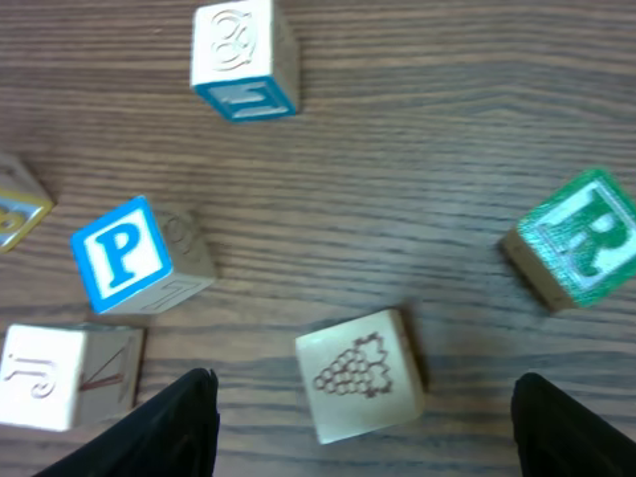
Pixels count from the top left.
Q1. Camera's view: is rightward or leftward the way to push the blue-faced cube located at (245, 70) so it ends up touching the pale line-marked cube located at (355, 355)?
A1. rightward

Q2. If you sort the pale line-marked cube located at (355, 355) and the blue-faced cube located at (245, 70) by x ascending, which is at index 0, the blue-faced cube located at (245, 70) or the pale line-marked cube located at (355, 355)?
A2. the blue-faced cube

Q3. Which of the blue-faced cube located at (245, 70) or the pale line-marked cube located at (355, 355) sits with a smaller gap to the image's upper border?
A3. the blue-faced cube

Q4. Ranked by vertical place in the image, with rank 1 nearest the top edge, which of the pale line-marked cube located at (355, 355) or the blue-faced cube located at (245, 70) has the lower-numbered rank?
A4. the blue-faced cube

